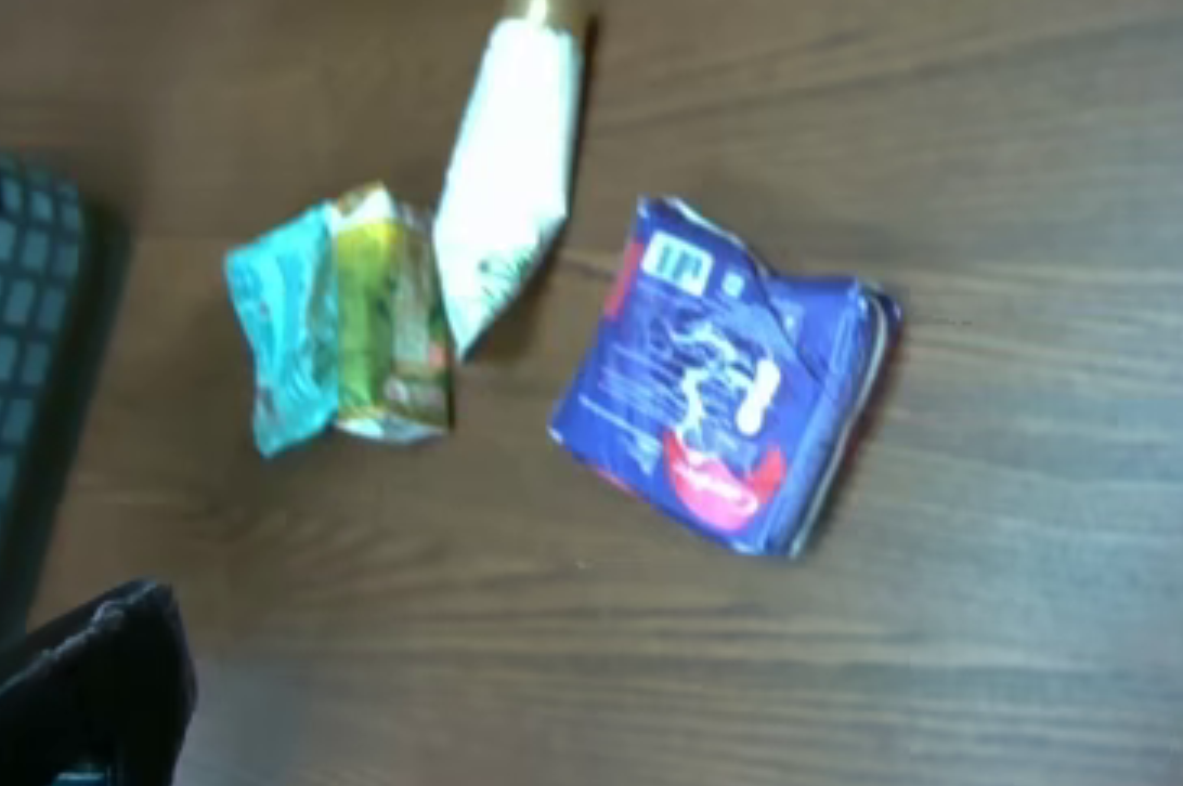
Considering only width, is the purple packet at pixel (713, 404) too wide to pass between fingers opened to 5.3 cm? yes
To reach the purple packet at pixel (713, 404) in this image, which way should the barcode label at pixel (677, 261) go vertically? down
